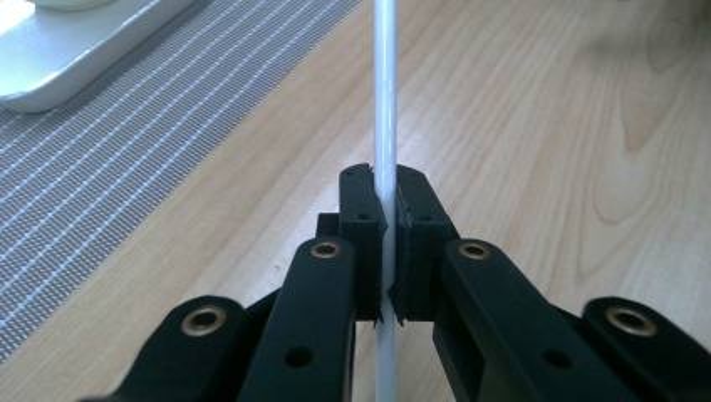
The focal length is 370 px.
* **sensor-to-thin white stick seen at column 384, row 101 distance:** 89 millimeters
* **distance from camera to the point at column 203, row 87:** 194 millimeters
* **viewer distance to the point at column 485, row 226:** 156 millimeters
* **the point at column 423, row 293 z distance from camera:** 86 millimeters
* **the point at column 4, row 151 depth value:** 180 millimeters
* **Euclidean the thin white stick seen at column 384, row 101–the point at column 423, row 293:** 47 millimeters
